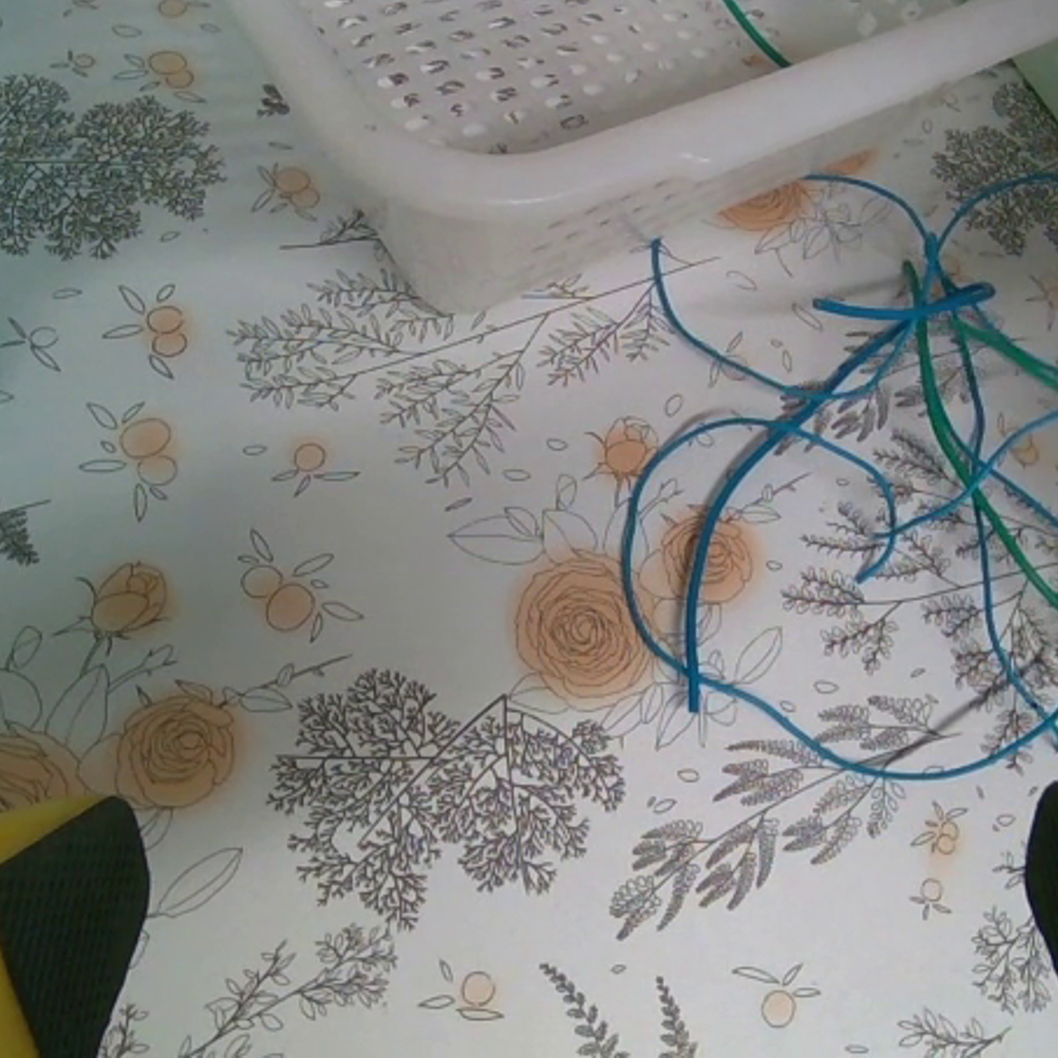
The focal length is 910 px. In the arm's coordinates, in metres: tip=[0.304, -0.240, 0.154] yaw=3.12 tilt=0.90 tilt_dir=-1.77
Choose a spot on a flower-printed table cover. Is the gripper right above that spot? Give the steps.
Flower-printed table cover: pixel (260, 566)
Going straight down, the gripper lands at: (463, 880)
Error right in the image ≈ -0.055 m
Error up in the image ≈ 0.075 m
Image right, in the arm's axes = (cos(yaw), sin(yaw)) = (cos(3.12), sin(3.12)) = (-1.000, 0.022)
Image up, in the arm's axes = (-sin(yaw), cos(yaw)) = (-0.022, -1.000)
Move = error right × image right + error up × image up = -0.055 × (-1.000, 0.022) + 0.075 × (-0.022, -1.000) = (0.053, -0.076) m
Goal = tip + move = (0.304, -0.240) + (0.053, -0.076) = (0.357, -0.316) m
Length of the move = √(0.053² + (-0.076)²) = 0.093 m
Lined up (within 0.02 m)? 0.093 ≥ 0.02, so no
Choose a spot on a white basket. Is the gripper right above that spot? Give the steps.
White basket: pixel (524, 101)
Going straight down, the gripper lands at: (463, 880)
Error right in the image ≈ 0.011 m
Error up in the image ≈ 0.240 m
Image right, in the arm's axes = (cos(yaw), sin(yaw)) = (cos(3.12), sin(3.12)) = (-1.000, 0.022)
Image up, in the arm's axes = (-sin(yaw), cos(yaw)) = (-0.022, -1.000)
Move = error right × image right + error up × image up = 0.011 × (-1.000, 0.022) + 0.240 × (-0.022, -1.000) = (-0.016, -0.240) m
Goal = tip + move = (0.304, -0.240) + (-0.016, -0.240) = (0.288, -0.480) m
Length of the move = √((-0.016)² + (-0.240)²) = 0.241 m
Lined up (within 0.02 m)? 0.241 ≥ 0.02, so no
